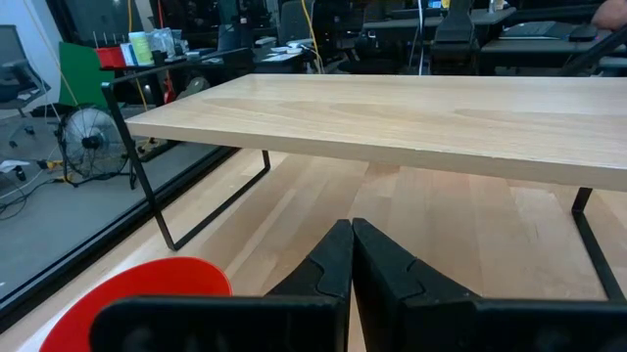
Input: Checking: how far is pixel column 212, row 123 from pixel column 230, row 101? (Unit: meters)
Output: Looks like 0.066 meters.
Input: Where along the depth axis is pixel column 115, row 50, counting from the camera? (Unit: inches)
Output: 96.2 inches or so.
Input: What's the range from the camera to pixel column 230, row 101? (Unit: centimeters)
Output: I'd estimate 30.3 centimeters.
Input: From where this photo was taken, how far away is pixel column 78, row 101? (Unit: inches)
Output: It's 124.2 inches away.
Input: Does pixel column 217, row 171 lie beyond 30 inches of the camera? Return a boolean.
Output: false
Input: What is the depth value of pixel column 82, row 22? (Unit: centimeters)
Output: I'd estimate 345.6 centimeters.
